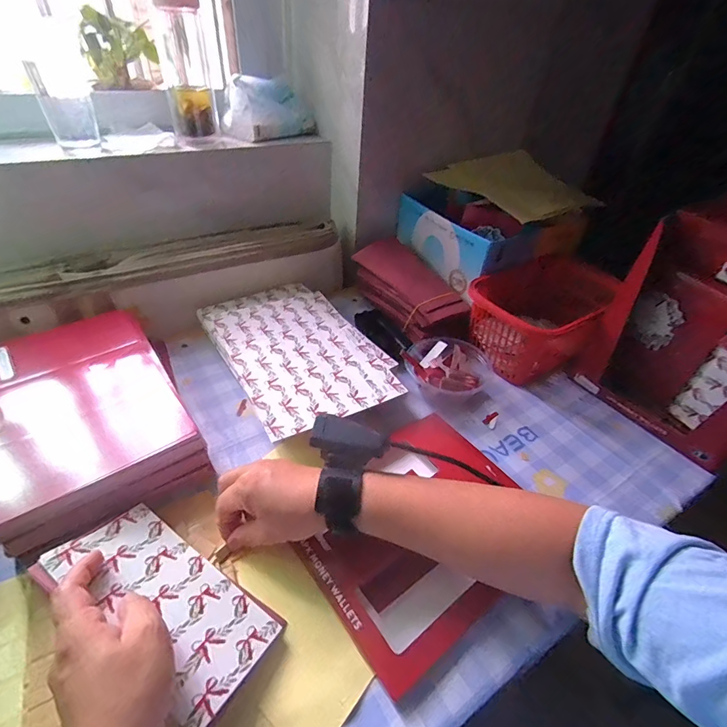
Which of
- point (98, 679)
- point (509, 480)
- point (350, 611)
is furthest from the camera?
point (509, 480)

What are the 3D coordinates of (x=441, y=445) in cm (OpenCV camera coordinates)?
(8.9, 9.5, 46.6)

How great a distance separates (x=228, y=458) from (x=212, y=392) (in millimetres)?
117

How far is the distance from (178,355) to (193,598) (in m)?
0.355

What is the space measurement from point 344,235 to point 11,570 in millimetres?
634

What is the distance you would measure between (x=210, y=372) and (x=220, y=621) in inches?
13.00

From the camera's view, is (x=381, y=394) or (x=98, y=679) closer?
(x=98, y=679)

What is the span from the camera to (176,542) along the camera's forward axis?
0.363 m

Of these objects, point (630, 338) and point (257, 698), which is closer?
point (257, 698)

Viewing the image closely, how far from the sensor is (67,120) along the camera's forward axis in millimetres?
530

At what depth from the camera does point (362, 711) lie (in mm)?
302

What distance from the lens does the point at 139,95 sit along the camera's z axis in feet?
2.179

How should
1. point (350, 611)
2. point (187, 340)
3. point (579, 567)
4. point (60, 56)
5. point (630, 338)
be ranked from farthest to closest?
point (60, 56) > point (187, 340) > point (630, 338) > point (350, 611) > point (579, 567)

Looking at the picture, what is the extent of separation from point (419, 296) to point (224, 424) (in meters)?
0.335

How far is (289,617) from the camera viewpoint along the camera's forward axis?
1.136 ft

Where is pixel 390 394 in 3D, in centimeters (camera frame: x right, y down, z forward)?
(3.3, 3.8, 49.3)

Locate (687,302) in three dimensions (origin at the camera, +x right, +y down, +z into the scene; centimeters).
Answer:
(37.9, -7.1, 47.4)

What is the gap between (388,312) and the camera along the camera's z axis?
66.0cm

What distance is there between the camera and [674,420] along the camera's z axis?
20.87 inches

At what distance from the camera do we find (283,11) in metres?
0.665

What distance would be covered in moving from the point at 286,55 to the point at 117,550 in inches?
30.92

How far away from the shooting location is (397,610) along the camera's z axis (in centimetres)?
35.0

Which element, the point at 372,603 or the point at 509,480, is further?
the point at 509,480
